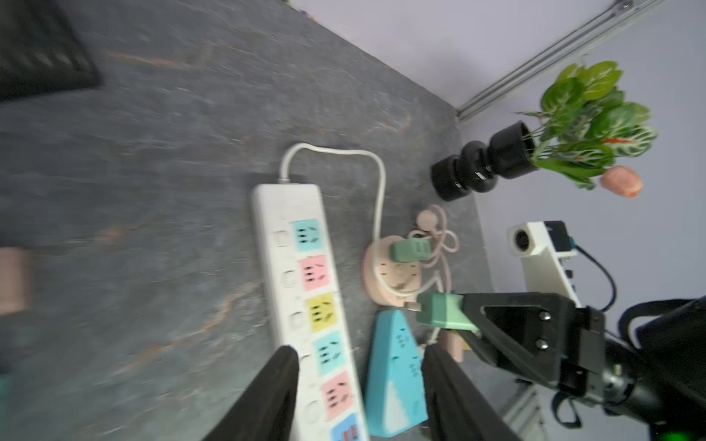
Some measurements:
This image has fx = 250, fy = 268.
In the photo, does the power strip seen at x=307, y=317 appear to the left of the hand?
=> Yes.
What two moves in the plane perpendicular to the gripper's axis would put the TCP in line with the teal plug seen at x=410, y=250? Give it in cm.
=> The alignment correction needed for the teal plug seen at x=410, y=250 in the gripper's own frame is 7.5 cm right and 10.2 cm down.
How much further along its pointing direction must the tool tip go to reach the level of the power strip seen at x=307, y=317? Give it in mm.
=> 129 mm more.
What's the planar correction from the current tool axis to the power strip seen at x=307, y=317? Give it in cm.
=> The alignment correction needed for the power strip seen at x=307, y=317 in the gripper frame is 5.2 cm left and 12.1 cm down.
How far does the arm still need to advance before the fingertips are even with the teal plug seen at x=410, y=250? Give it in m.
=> About 0.221 m.
